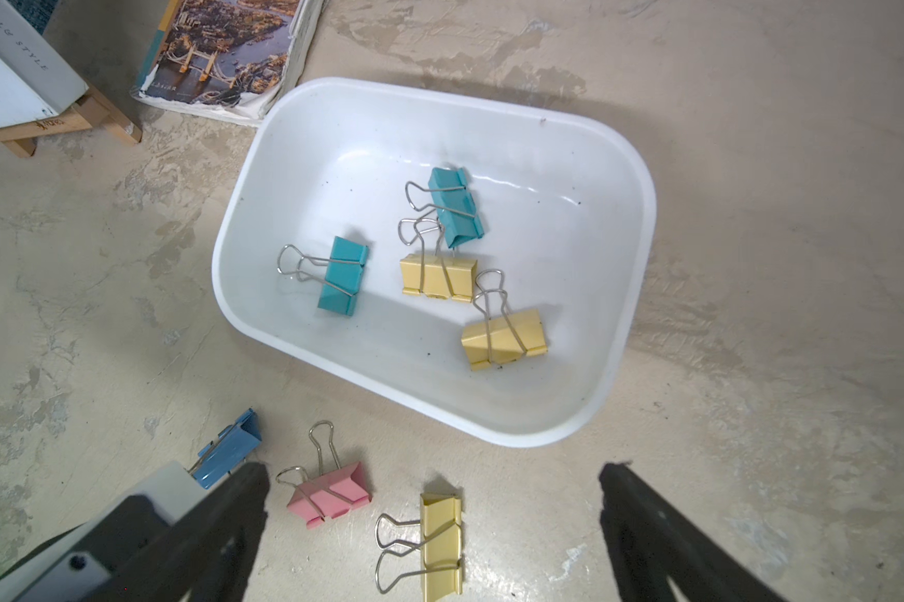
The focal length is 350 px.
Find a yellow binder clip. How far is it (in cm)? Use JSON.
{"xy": [441, 546], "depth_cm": 21.7}
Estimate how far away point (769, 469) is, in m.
0.20
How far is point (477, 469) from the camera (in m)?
0.23
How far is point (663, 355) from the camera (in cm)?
21.8
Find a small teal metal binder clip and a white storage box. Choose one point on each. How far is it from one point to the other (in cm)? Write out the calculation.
Small teal metal binder clip: at (455, 205), depth ≈ 25.2 cm
White storage box: at (561, 188), depth ≈ 24.2 cm
Difference in the image plane ≈ 7.4 cm
Depth difference = 25.2 - 24.2 = 1.0 cm
Total distance = √(difference in the image plane² + depth difference²) = √(7.4² + 1.0²) = 7.5 cm
